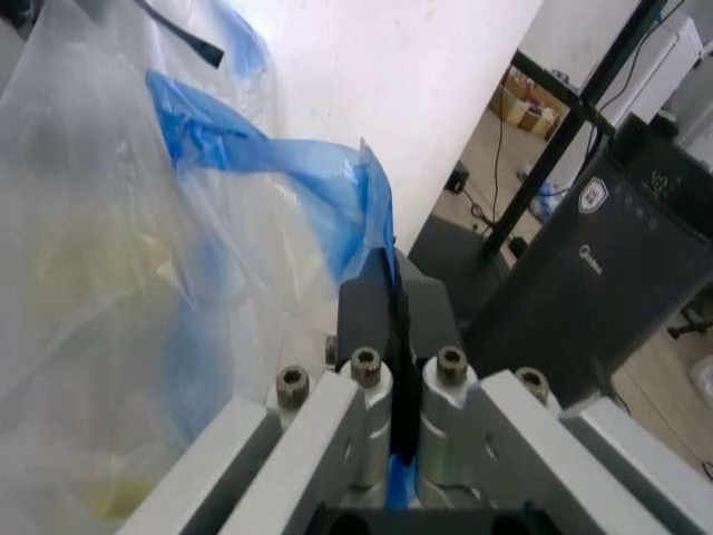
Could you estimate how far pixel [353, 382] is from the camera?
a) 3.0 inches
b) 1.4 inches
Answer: a) 3.0 inches
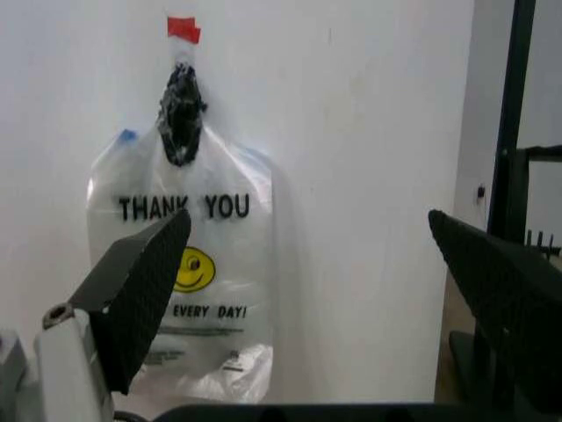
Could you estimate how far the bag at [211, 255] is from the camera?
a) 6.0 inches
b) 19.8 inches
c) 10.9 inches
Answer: b) 19.8 inches
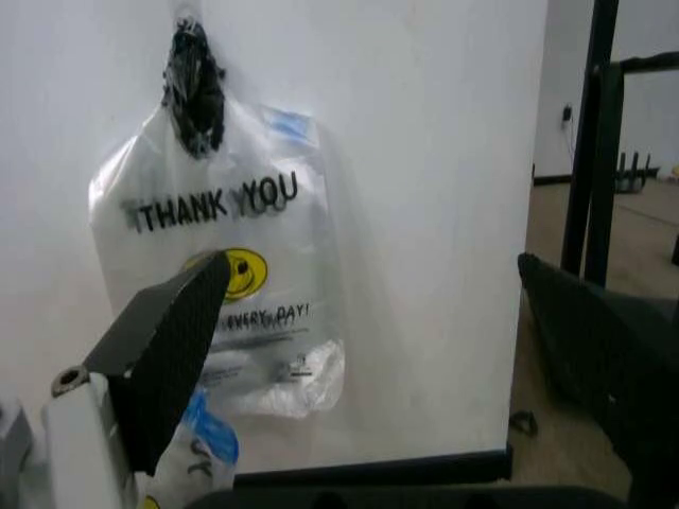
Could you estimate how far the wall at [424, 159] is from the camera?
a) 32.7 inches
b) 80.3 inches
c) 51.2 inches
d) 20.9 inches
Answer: d) 20.9 inches
